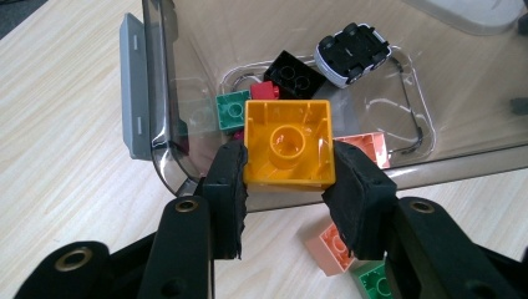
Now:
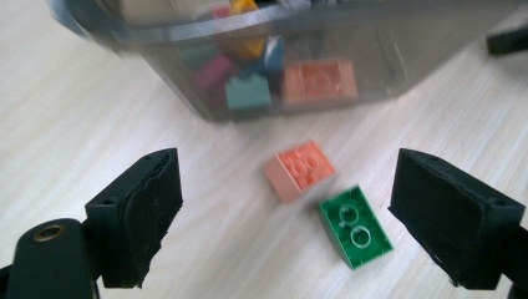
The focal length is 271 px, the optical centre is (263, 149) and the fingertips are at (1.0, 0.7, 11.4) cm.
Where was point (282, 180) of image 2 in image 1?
[322, 253]
